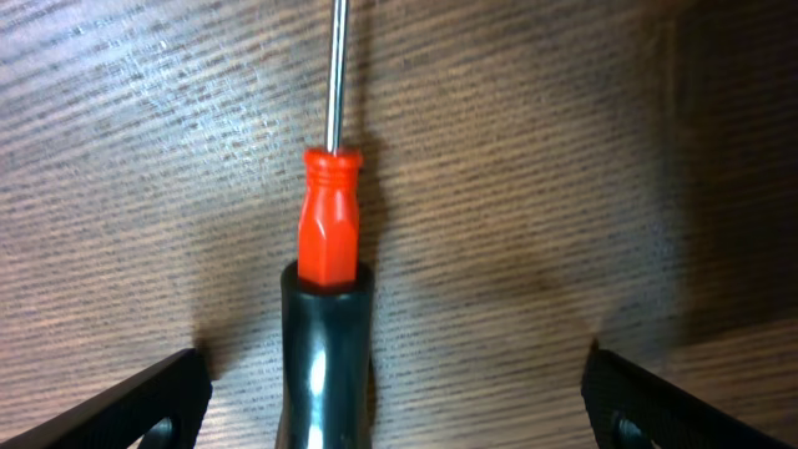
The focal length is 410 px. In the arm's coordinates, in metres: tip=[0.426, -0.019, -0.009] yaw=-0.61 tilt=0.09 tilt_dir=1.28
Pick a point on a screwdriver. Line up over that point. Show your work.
Screwdriver: at (326, 281)
Going straight down, the gripper lands at: (395, 359)
Gap right in the image ≈ -0.012 m
Gap up in the image ≈ 0.029 m
Image right, in the arm's axes = (cos(yaw), sin(yaw)) = (cos(-0.61), sin(-0.61)) = (0.820, -0.573)
Image up, in the arm's axes = (-sin(yaw), cos(yaw)) = (0.573, 0.820)
Move = gap right * image right + gap up * image up = -0.012 * (0.820, -0.573) + 0.029 * (0.573, 0.820) = (0.007, 0.031) m
Target = tip + move = (0.426, -0.019) + (0.007, 0.031) = (0.433, 0.012) m
Distance to move = sqrt(0.007^2 + 0.031^2) = 0.032 m
Lined up before the move (within 0.02 m)? 0.032 >= 0.02, so no
